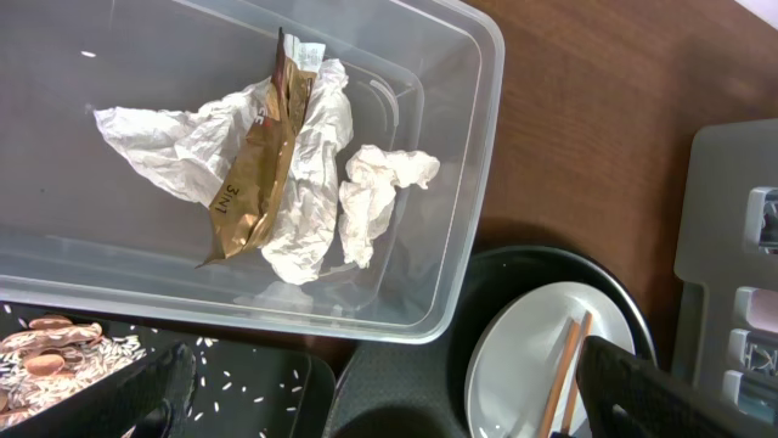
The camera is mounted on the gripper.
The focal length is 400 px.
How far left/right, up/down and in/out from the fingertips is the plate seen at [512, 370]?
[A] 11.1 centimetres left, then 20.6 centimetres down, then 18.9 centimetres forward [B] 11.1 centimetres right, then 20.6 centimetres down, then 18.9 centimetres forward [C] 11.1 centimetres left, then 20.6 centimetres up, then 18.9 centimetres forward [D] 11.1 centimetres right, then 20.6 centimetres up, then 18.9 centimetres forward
B
